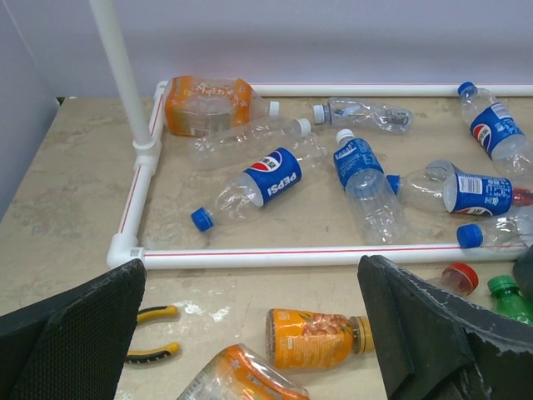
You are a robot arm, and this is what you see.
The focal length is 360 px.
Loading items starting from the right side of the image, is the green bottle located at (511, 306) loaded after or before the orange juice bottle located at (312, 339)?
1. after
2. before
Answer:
2. before
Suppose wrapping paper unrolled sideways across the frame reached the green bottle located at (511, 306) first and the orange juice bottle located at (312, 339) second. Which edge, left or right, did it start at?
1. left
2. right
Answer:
2. right
